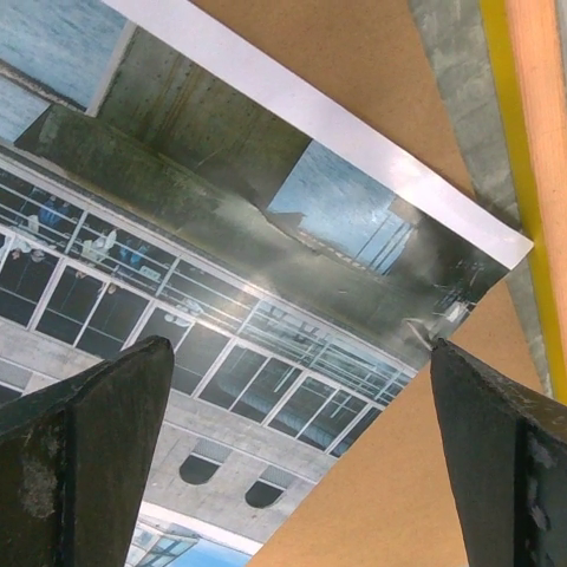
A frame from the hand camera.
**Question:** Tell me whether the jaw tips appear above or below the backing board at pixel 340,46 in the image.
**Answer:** below

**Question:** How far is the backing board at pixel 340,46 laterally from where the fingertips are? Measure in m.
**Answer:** right 0.012

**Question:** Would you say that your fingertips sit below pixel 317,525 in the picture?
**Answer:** no

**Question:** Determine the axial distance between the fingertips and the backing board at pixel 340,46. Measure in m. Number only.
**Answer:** 0.085

